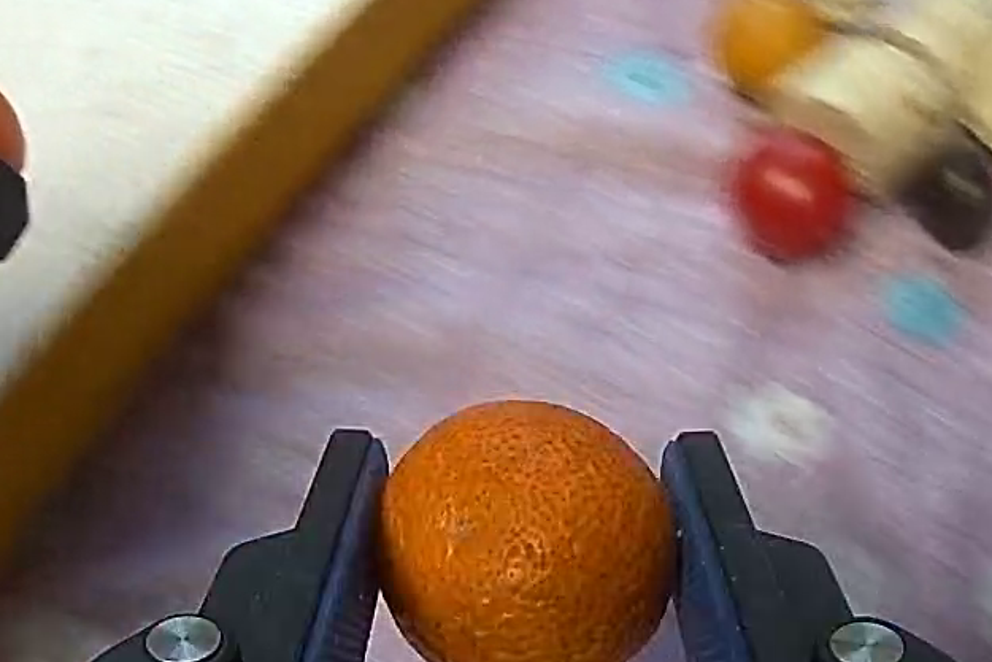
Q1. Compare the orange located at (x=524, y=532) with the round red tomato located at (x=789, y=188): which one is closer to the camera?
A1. the orange

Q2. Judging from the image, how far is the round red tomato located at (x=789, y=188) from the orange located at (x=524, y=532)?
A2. roughly 132mm

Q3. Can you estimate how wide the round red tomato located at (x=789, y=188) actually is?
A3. roughly 26mm

